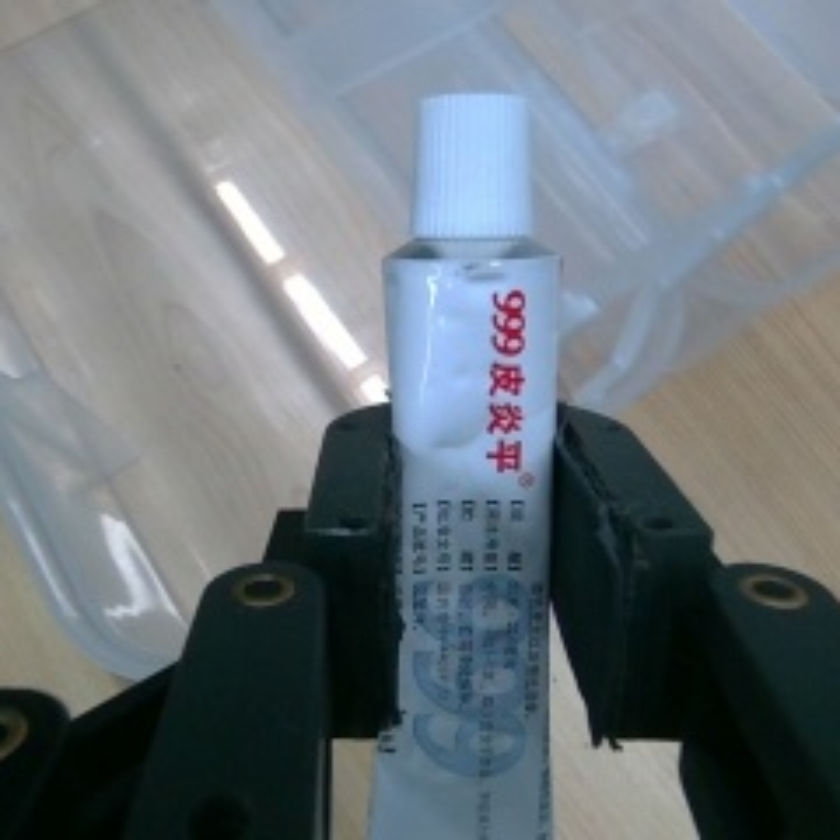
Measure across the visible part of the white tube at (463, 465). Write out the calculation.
True span ≈ 1.9 cm
Opposite edges: (402, 465), (552, 467)
Span in pixels = √((552 − 402)² + (467 − 465)²) = 150 px
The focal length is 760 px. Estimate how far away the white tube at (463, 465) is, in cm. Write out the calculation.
Distance from the camera = focal length × true span ÷ span in pixels = 760 × 1.9 ÷ 150 = 9.6 cm
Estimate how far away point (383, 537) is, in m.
0.076
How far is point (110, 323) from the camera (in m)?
0.314
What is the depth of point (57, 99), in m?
0.349
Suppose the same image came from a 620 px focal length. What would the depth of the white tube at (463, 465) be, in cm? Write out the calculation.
Distance from the camera = focal length × true span ÷ span in pixels = 620 × 1.9 ÷ 150 = 7.9 cm
